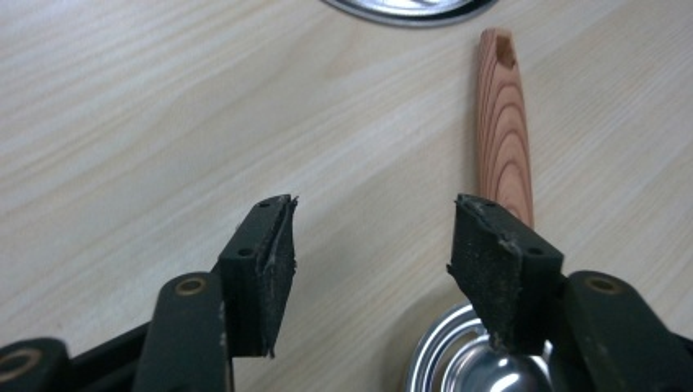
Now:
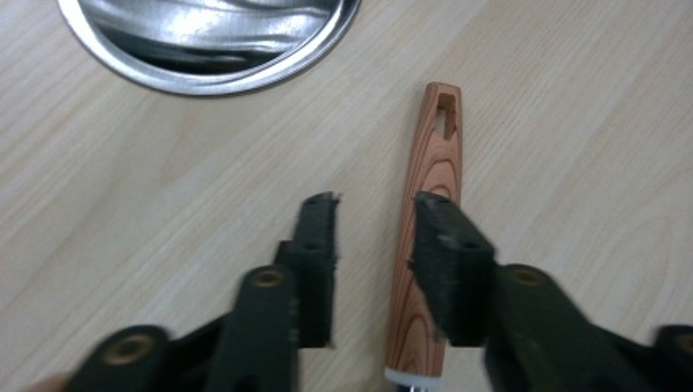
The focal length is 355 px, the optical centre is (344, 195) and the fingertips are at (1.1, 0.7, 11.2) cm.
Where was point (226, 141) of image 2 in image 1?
[386, 59]
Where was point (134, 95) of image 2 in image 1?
[314, 5]
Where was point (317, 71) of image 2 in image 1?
[468, 26]
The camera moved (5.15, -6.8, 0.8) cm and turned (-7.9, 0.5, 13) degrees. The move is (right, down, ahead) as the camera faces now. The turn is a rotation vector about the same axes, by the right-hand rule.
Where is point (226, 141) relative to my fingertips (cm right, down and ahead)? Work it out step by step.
Match in image 1: (386, 59)
Lens distortion: small
With the camera's turn undone = (386, 59) rotated by (7.9, -0.5, -13) degrees = (346, -6)
Disparity in y = -6 - 141 = -147 px
Pixels from centre = -6 - 195 = -201 px
Depth = (focal length * move down - pixels from centre * move ahead) / disparity = (355 * (-6.8) - (-201) * 0.8) / (-147) = (-2414 - (-160.8)) / (-147) = -2253.2 / (-147) = 15.3 cm
Right of the camera = (x - centre x) * depth / focal length = (226 - 344) * 15.3 / 355 = -5.1 cm
Down from the camera = (y - centre y) * depth / focal length = (141 - 195) * 15.3 / 355 = -2.3 cm
From the fingertips = (right, down, depth) - fingertips = (-5.1, -2.3, 15.3) - (1.1, 0.7, 11.2) = (-6.2, -3.0, 4.1) cm
Would closing now pinch that exact spot? no
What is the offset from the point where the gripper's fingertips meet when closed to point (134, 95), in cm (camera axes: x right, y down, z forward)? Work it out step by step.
Match in image 1: (314, 5)
Lens distortion: small
With the camera's turn undone = (314, 5) rotated by (7.9, -0.5, -13) degrees = (256, -50)
Disparity in y = -50 - 95 = -145 px
Pixels from centre = -50 - 195 = -245 px
Depth = (focal length * move down - pixels from centre * move ahead) / disparity = (355 * (-6.8) - (-245) * 0.8) / (-145) = (-2414 - (-196)) / (-145) = -2218 / (-145) = 15.3 cm
Right of the camera = (x - centre x) * depth / focal length = (134 - 344) * 15.3 / 355 = -9.1 cm
Down from the camera = (y - centre y) * depth / focal length = (95 - 195) * 15.3 / 355 = -4.3 cm
From the fingertips = (right, down, depth) - fingertips = (-9.1, -4.3, 15.3) - (1.1, 0.7, 11.2) = (-10.2, -5.0, 4.1) cm
Would closing now pinch that exact spot? no
